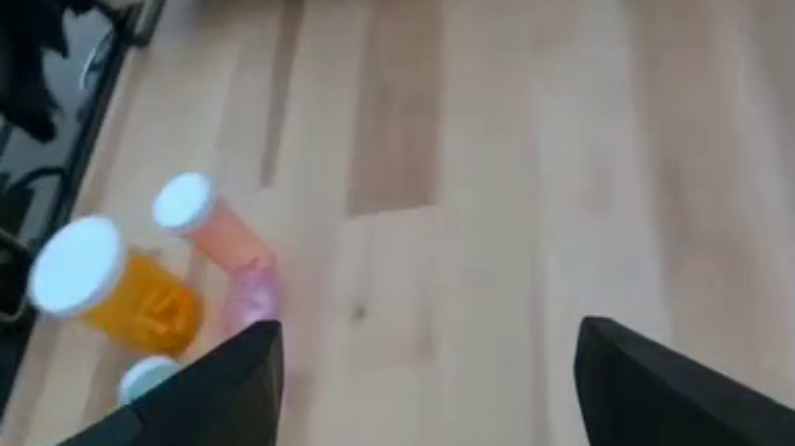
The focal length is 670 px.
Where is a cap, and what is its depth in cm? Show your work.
Pixel: (77, 270)
Edges: (38, 308), (117, 228)
Apparent size = √((117 − 38)² + (308 − 228)²) = 112 px
True size ≈ 4.5 cm
Depth = focal length × true size / apparent size = 670 × 4.5 / 112 = 26.9 cm
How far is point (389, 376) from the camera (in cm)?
27.0
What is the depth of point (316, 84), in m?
0.376
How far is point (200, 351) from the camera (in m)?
0.308
